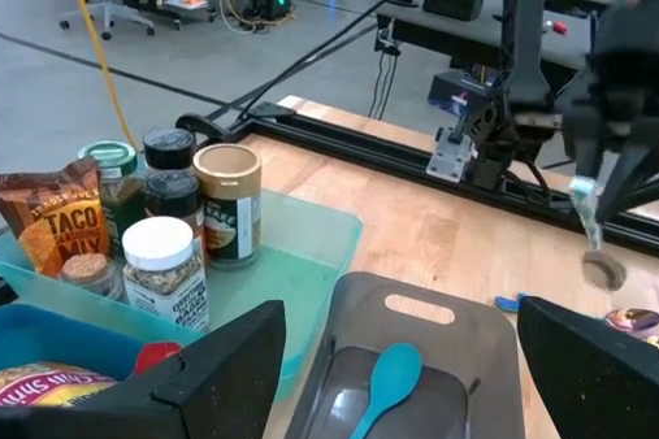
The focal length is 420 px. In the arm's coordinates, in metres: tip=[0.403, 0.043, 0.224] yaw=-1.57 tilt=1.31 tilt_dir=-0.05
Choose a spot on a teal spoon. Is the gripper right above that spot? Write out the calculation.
Teal spoon: pixel (377, 395)
Where the gripper would land: below the picture
Offset right in the picture ~ 0.042 m
Offset up in the picture ~ 0.125 m
Picture right, in the arm's axes = (cos(yaw), sin(yaw)) = (cos(-1.57), sin(-1.57)) = (0.001, -1.000)
Picture up, in the arm's axes = (-sin(yaw), cos(yaw)) = (1.000, 0.001)
Move = offset right * picture right + offset up * picture up = 0.042 * (0.001, -1.000) + 0.125 * (1.000, 0.001) = (0.125, -0.042) m
Target = tip + move = (0.403, 0.043) + (0.125, -0.042) = (0.528, 0.001) m
Length of the move = sqrt(0.125**2 + (-0.042)**2) = 0.132 m
Lined up (within 0.02 m)? 0.132 >= 0.02, so no
